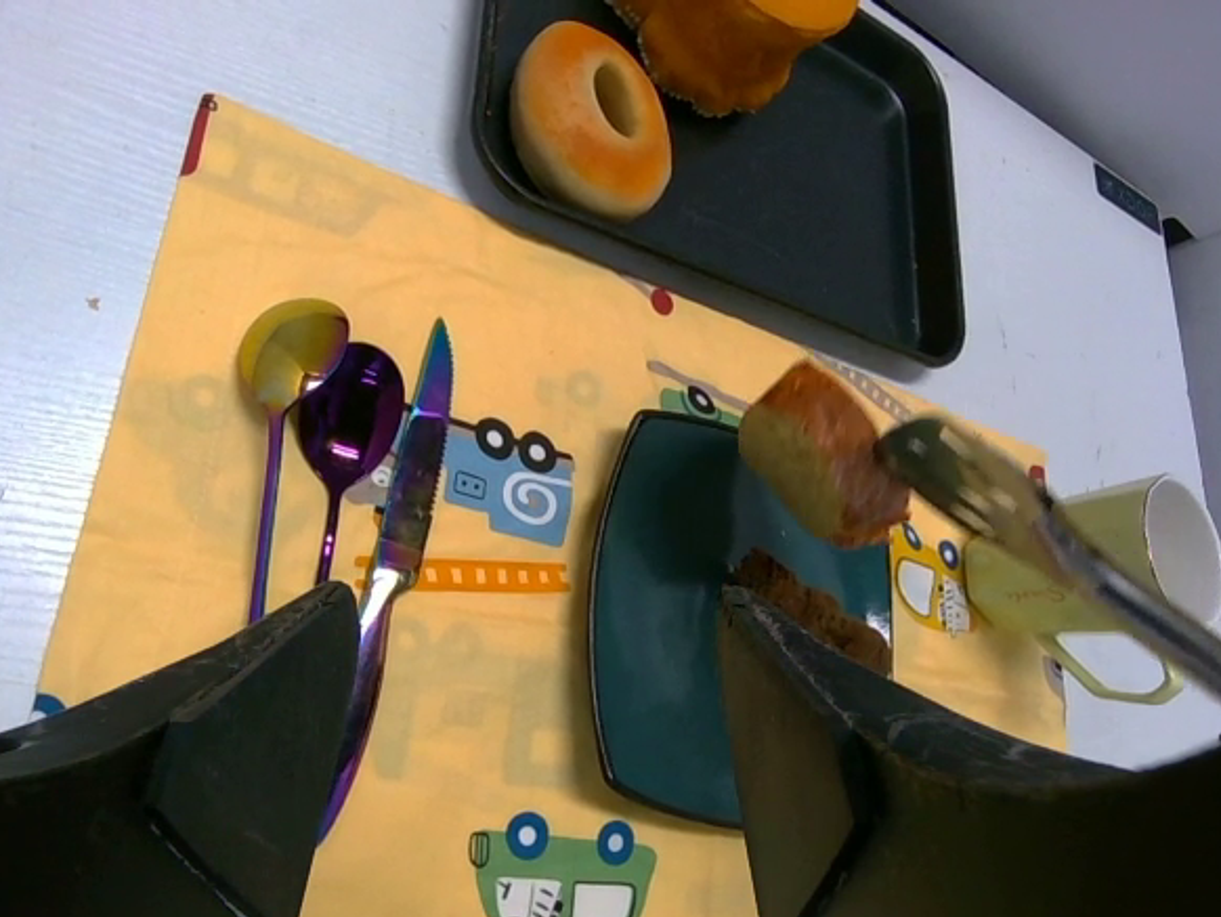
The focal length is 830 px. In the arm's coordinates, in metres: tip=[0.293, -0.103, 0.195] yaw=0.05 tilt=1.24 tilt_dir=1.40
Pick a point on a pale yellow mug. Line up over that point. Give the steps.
Pale yellow mug: at (1154, 529)
Spot straight below the gripper: (287, 678)
Offset right in the picture ≈ 0.397 m
Offset up in the picture ≈ 0.083 m
Picture right, in the arm's axes = (cos(yaw), sin(yaw)) = (cos(0.05), sin(0.05)) = (0.999, 0.050)
Picture up, in the arm's axes = (-sin(yaw), cos(yaw)) = (-0.050, 0.999)
Move = offset right × picture right + offset up × picture up = 0.397 × (0.999, 0.050) + 0.083 × (-0.050, 0.999) = (0.392, 0.103) m
Goal = tip + move = (0.293, -0.103) + (0.392, 0.103) = (0.685, 0.000) m
Distance to move = √(0.392² + 0.103²) = 0.405 m
Lined up before moving (within 0.02 m)? 0.405 ≥ 0.02, so no
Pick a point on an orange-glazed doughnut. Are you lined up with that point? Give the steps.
Orange-glazed doughnut: at (586, 110)
Spot straight below the gripper: (287, 678)
Offset right in the picture ≈ 0.096 m
Offset up in the picture ≈ 0.255 m
Picture right, in the arm's axes = (cos(yaw), sin(yaw)) = (cos(0.05), sin(0.05)) = (0.999, 0.050)
Picture up, in the arm's axes = (-sin(yaw), cos(yaw)) = (-0.050, 0.999)
Move = offset right × picture right + offset up × picture up = 0.096 × (0.999, 0.050) + 0.255 × (-0.050, 0.999) = (0.083, 0.260) m
Goal = tip + move = (0.293, -0.103) + (0.083, 0.260) = (0.376, 0.157) m
Distance to move = √(0.083² + 0.260²) = 0.273 m
Lined up (within 0.02 m)? 0.273 ≥ 0.02, so no
